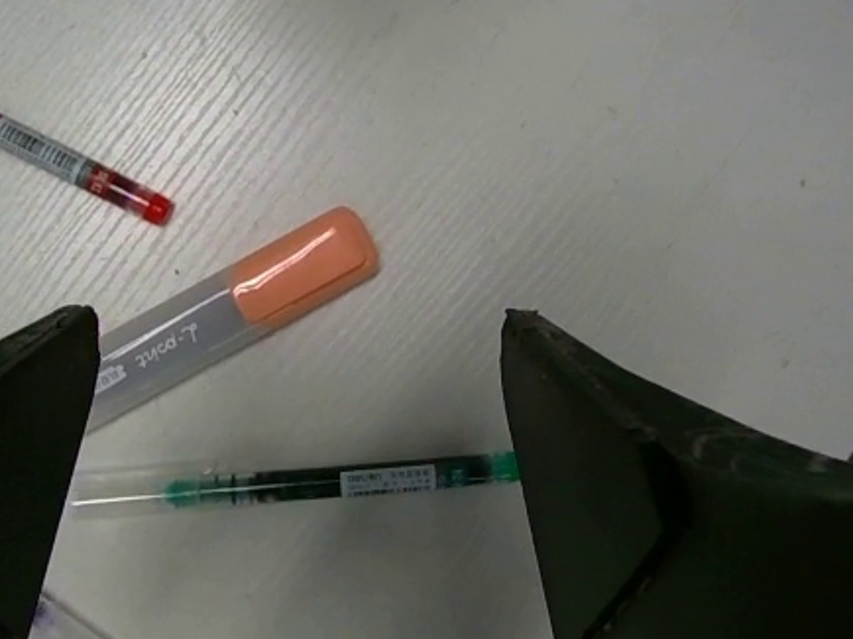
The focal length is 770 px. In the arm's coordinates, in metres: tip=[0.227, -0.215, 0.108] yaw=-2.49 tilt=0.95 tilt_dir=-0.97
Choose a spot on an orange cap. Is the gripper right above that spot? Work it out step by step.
Orange cap: pixel (242, 299)
Going straight down, the gripper lands at: (290, 312)
Gap right in the image ~ -0.015 m
Gap up in the image ~ 0.004 m
Image right, in the arm's axes = (cos(yaw), sin(yaw)) = (cos(-2.49), sin(-2.49)) = (-0.795, -0.606)
Image up, in the arm's axes = (-sin(yaw), cos(yaw)) = (0.606, -0.795)
Move = gap right * image right + gap up * image up = -0.015 * (-0.795, -0.606) + 0.004 * (0.606, -0.795) = (0.014, 0.006) m
Target = tip + move = (0.227, -0.215) + (0.014, 0.006) = (0.241, -0.209) m
Length of the move = sqrt(0.014**2 + 0.006**2) = 0.015 m
Lined up (within 0.02 m)? 0.015 < 0.02, so yes
